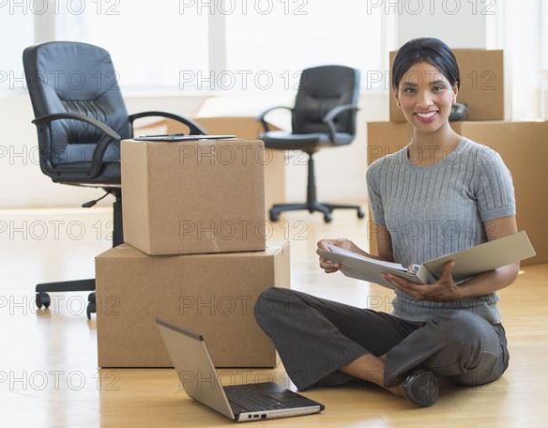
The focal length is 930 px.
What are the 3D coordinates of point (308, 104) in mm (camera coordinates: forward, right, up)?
(5836, 215, 685)

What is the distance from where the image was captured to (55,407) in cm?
218

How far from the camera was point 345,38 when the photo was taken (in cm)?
686

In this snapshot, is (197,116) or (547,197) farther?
(197,116)

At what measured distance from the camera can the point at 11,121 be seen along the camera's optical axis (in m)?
6.50

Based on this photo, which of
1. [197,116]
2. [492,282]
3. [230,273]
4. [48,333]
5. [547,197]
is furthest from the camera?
[197,116]

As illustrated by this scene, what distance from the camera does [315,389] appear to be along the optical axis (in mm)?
2284

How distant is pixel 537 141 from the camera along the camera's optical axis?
13.6 feet

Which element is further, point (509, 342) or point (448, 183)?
point (509, 342)

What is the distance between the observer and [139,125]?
21.4 feet

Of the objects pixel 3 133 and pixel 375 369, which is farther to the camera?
pixel 3 133

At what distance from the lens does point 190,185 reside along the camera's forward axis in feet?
8.03

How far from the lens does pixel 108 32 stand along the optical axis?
21.8 feet

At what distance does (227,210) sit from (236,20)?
4550 millimetres

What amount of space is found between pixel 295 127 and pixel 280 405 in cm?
391

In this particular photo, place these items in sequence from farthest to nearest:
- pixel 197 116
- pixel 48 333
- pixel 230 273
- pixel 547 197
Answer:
1. pixel 197 116
2. pixel 547 197
3. pixel 48 333
4. pixel 230 273

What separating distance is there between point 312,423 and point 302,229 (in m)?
3.45

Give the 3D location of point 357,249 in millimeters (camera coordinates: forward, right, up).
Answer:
(2335, 210, -88)

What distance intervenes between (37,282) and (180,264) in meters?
1.57

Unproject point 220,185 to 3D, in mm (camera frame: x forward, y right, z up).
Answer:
(2457, -140, 76)

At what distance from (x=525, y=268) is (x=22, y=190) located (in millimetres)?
3883

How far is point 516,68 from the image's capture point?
19.7 ft

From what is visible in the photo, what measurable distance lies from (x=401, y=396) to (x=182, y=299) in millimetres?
659
